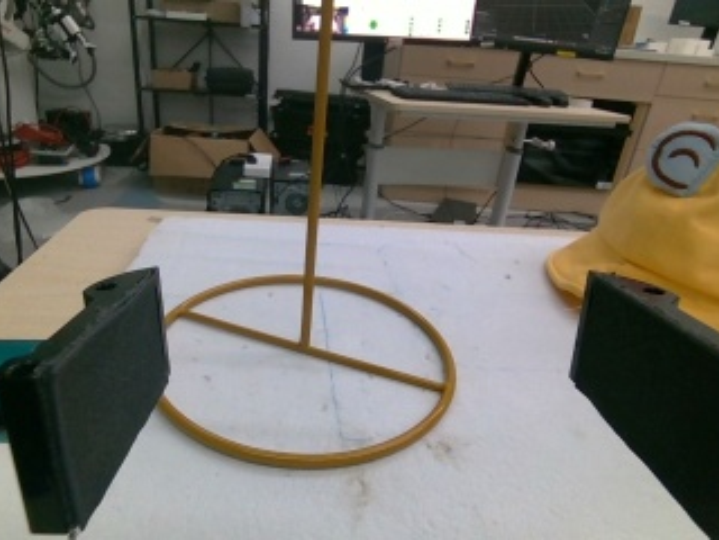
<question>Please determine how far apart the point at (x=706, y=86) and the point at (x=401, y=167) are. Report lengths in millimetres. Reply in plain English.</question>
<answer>The real-world distance between the point at (x=706, y=86) and the point at (x=401, y=167) is approximately 1823 mm.</answer>
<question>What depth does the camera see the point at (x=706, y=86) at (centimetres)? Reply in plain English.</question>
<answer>Seen from the camera, the point at (x=706, y=86) lies at a depth of 264.7 cm.</answer>
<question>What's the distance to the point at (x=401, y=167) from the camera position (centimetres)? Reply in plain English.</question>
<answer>The distance from the camera to the point at (x=401, y=167) is 199.5 cm.</answer>
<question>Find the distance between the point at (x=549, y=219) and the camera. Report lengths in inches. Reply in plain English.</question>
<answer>In camera coordinates, the point at (x=549, y=219) has a depth of 111.1 in.</answer>
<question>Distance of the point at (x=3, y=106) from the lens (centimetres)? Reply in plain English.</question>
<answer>The camera sees the point at (x=3, y=106) at a depth of 234.7 cm.</answer>
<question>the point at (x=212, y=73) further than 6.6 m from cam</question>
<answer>No.</answer>
